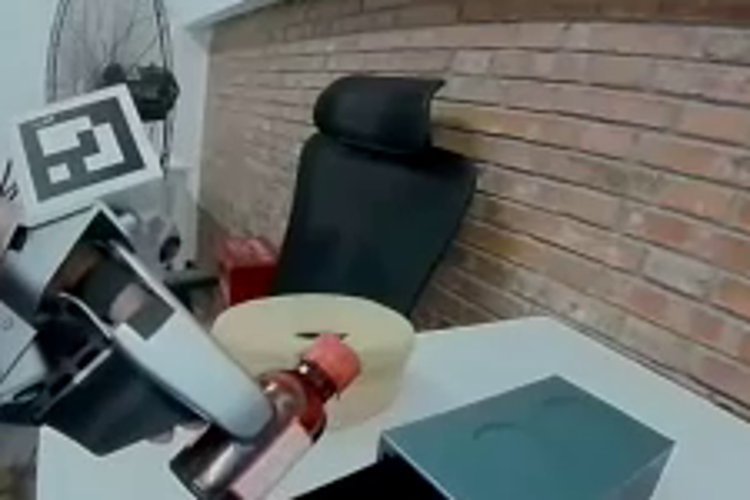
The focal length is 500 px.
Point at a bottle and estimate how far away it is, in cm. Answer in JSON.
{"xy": [228, 468], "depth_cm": 21.4}
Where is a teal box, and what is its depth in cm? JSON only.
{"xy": [538, 465], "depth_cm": 39.3}
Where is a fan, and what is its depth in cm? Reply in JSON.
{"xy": [85, 61], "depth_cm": 218.9}
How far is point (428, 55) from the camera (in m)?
1.17
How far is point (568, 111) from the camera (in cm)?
87.6
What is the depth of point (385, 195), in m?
1.09
